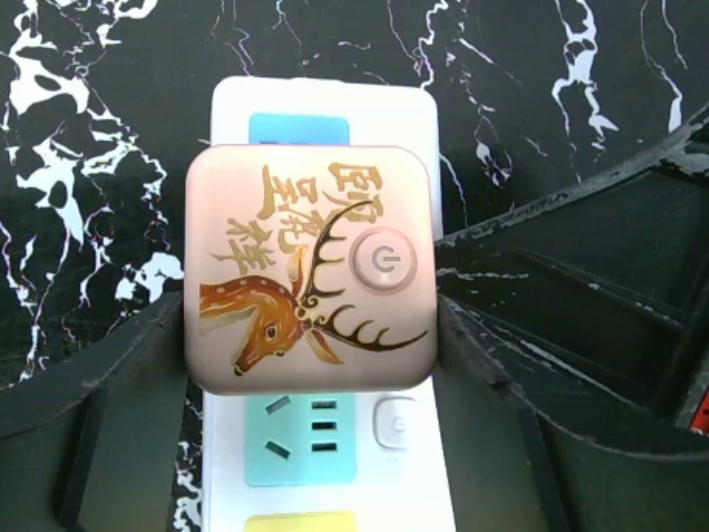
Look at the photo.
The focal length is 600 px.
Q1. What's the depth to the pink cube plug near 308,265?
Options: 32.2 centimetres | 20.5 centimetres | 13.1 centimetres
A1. 13.1 centimetres

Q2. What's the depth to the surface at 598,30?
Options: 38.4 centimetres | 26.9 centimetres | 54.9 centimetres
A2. 26.9 centimetres

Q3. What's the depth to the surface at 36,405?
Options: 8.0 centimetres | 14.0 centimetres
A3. 8.0 centimetres

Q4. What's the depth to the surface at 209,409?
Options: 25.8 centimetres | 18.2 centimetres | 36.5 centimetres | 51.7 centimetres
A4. 18.2 centimetres

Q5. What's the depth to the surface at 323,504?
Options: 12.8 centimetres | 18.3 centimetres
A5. 18.3 centimetres

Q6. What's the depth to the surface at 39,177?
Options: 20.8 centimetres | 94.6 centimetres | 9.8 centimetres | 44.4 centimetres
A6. 20.8 centimetres

